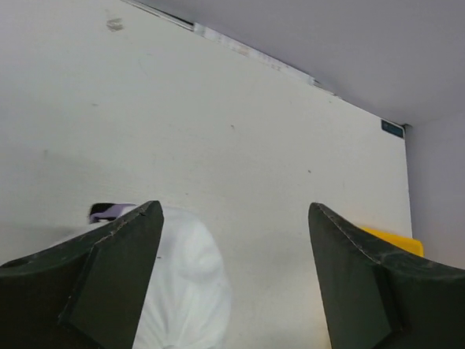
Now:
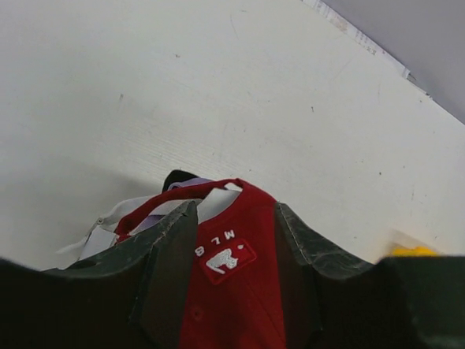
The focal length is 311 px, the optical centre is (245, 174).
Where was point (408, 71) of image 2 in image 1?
[313, 78]
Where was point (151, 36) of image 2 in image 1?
[66, 92]
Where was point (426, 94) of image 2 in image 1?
[334, 94]
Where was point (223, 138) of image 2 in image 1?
[154, 170]
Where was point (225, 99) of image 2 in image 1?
[148, 135]
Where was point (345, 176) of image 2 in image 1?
[278, 180]
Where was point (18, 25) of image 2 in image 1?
out of view
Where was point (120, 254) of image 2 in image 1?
on the gripper
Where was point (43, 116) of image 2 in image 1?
out of view
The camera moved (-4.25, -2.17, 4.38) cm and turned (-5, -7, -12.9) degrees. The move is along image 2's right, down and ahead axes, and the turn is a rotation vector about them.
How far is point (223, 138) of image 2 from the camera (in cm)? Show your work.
In image 1: (154, 170)
Lens distortion: small
Corrected for the turn = (154, 170) rotated by (5, 7, 12.9) degrees = (199, 128)
Shift in x = 199 - 223 = -24 px
Pixels from centre = 199 - 245 = -46 px
Depth = (focal length · move right - pixels from centre · move ahead) / shift = (311 · (-4.25) - (-46) · 4.38) / (-24) = (-1321.75 - (-201.48)) / (-24) = -1120.27 / (-24) = 46.7 cm
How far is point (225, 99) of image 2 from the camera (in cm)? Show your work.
In image 1: (148, 135)
Lens distortion: small
Corrected for the turn = (148, 135) rotated by (5, 7, 12.9) degrees = (201, 92)
Shift in x = 201 - 225 = -24 px
Pixels from centre = 201 - 245 = -44 px
Depth = (focal length · move right - pixels from centre · move ahead) / shift = (311 · (-4.25) - (-44) · 4.38) / (-24) = (-1321.75 - (-192.72)) / (-24) = -1129.03 / (-24) = 47.0 cm
